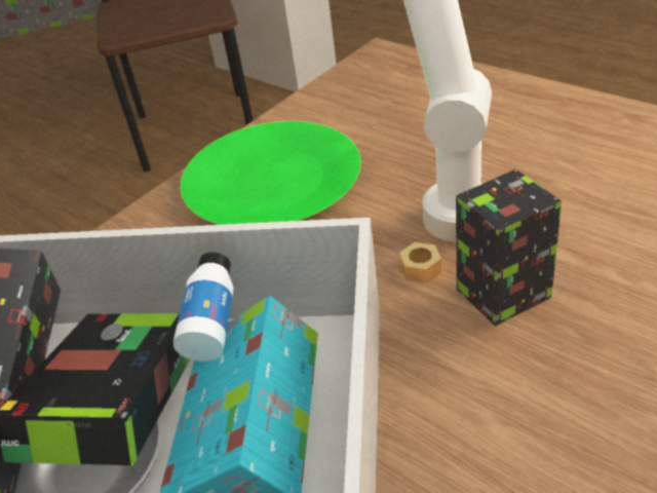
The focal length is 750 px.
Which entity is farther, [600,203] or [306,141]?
[306,141]

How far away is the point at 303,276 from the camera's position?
28.55 inches

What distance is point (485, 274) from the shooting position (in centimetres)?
70.3

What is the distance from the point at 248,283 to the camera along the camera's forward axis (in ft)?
2.42

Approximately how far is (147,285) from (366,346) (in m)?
0.27

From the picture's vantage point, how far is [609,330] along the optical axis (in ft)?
2.32

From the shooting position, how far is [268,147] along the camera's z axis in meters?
1.00

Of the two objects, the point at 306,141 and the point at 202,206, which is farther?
the point at 306,141

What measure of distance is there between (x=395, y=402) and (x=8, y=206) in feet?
7.09

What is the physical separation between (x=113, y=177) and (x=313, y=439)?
207.7cm

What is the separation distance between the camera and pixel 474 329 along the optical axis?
2.387 feet

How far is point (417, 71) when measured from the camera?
1.13 metres

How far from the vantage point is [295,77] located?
279.5 cm

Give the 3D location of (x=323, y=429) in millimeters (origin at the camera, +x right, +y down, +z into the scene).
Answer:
(-4, 160, 655)

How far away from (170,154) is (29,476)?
81.36 inches

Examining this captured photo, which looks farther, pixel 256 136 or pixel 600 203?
pixel 256 136

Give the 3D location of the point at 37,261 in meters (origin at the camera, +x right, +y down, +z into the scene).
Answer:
(-0.247, 0.013, 0.628)
